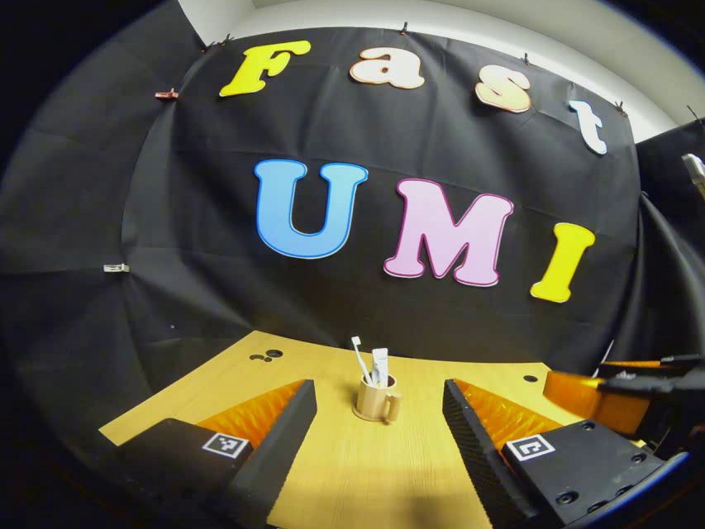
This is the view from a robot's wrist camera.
closer to camera (point x=221, y=370 vs the toothpaste at x=380, y=364): The toothpaste at x=380, y=364.
camera proximity point x=205, y=318 vs the tan cup at x=375, y=400: The tan cup at x=375, y=400.
proximity winner point x=188, y=315 vs point x=350, y=419: Point x=350, y=419.
Distance (point x=350, y=419, the toothpaste at x=380, y=364): 0.17 m.
point x=451, y=340 to the tan cup at x=375, y=400 dist: 0.42 m.
lens-to-point x=359, y=275 distance: 0.78 m.
point x=221, y=370 ↔ point x=516, y=260 distance: 0.93 m.
viewer distance to point x=451, y=340: 0.79 m.
